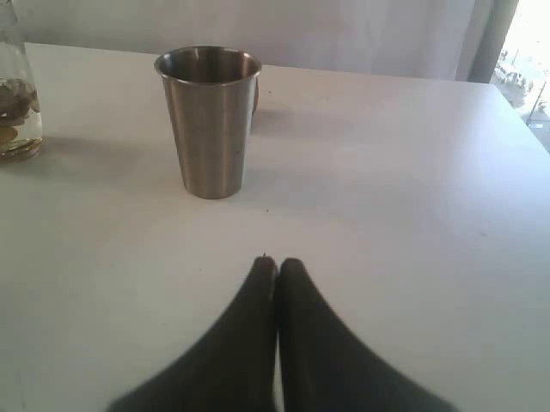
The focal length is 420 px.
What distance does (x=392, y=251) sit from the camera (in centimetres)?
35.8

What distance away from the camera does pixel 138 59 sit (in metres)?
0.72

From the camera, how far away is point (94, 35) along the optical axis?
75.2cm

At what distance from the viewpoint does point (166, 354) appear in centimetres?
27.1

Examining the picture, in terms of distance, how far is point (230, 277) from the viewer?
32.6cm

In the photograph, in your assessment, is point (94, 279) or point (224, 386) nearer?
point (224, 386)

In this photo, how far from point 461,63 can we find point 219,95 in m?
0.56

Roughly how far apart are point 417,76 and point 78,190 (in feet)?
1.93

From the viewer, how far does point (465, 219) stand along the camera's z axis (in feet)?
1.31

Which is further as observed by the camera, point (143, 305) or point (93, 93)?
point (93, 93)

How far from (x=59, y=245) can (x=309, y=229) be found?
208 mm

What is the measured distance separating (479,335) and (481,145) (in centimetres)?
29.8

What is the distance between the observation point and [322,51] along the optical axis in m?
0.73

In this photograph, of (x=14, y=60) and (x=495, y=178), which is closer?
(x=14, y=60)

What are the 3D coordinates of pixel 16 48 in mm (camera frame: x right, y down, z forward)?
(-235, -127, 390)

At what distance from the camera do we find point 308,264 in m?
0.34

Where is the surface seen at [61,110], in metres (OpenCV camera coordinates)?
(-0.273, -0.099, 0.550)
